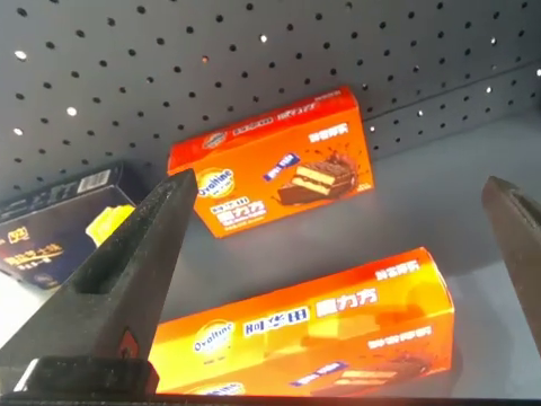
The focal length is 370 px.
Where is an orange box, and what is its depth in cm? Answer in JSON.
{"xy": [278, 164], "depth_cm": 34.0}
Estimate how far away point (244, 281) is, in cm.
35.0
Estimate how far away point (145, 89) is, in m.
0.311
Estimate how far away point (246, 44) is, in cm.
30.2
